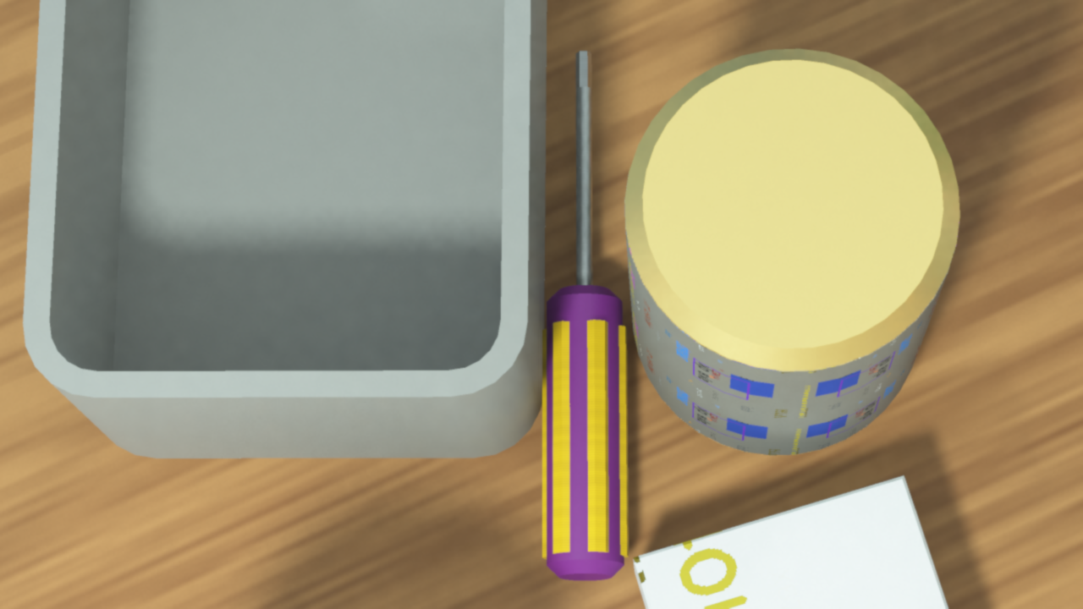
The distance between the camera and the screwdriver at [585, 398] comes out to 699 millimetres.
The distance between the camera and the can at [787, 248] comes out to 613 millimetres.
The distance between the camera and the point at [169, 116] comes out to 740 millimetres.
The distance between the camera and the point at [817, 41] comes out to 739 millimetres.
The distance between the camera and the point at [557, 364] comes out to 703 millimetres.
The distance between the camera and the point at [539, 114] comes out to 704 millimetres.
The point at [713, 483] sits 713 millimetres from the camera.
The point at [404, 378] sits 644 millimetres from the camera.
